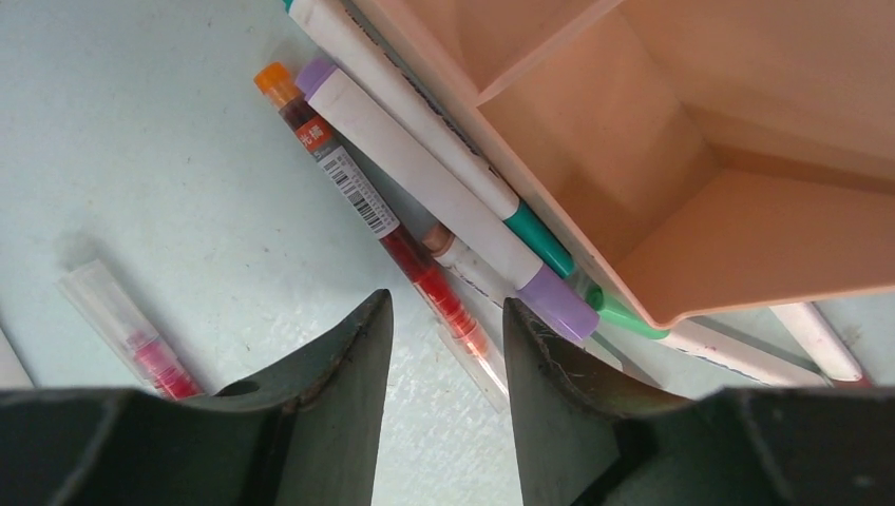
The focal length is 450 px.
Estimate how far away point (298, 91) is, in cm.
13.0
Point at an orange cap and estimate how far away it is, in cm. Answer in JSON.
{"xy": [274, 83], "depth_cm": 12.8}
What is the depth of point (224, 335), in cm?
15.5
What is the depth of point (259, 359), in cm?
15.9
